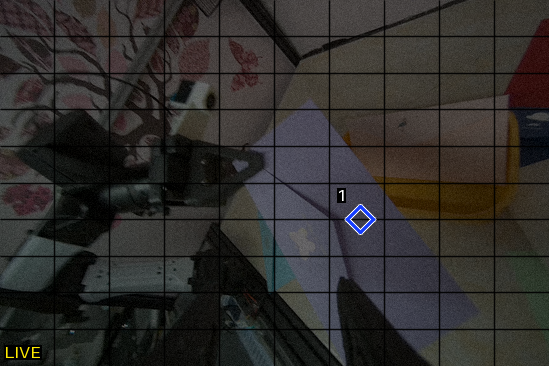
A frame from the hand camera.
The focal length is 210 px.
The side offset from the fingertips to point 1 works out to 7.1 cm to the right.
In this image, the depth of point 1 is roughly 18.9 cm.
